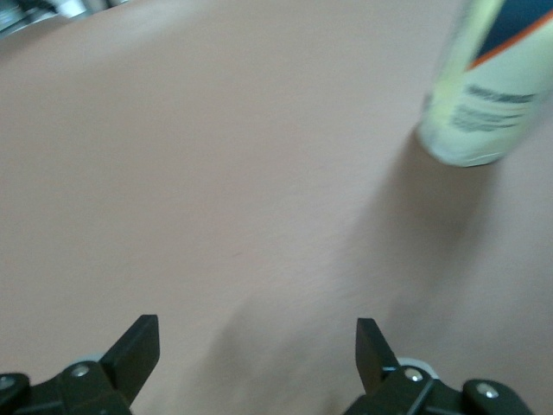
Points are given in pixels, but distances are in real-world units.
(1) The spot at 71,248 and the spot at 92,207: distance?
Solution: Approx. 0.036 m
(2) I'm wondering how far the spot at 295,19 is from the spot at 491,239.
Solution: Approx. 0.329 m
(3) Seen from the camera, which is farther off, the spot at 365,194 or the spot at 295,19?
Solution: The spot at 295,19
(4) How far off is the spot at 71,248 from whoever took this picture?
Solution: Approx. 0.233 m
(5) Determine whether the spot at 60,96 is located at a distance greater than 0.5 m from the camera.
Solution: No
(6) Find the distance between the spot at 491,239 and the camera.
Solution: Approx. 0.233 m
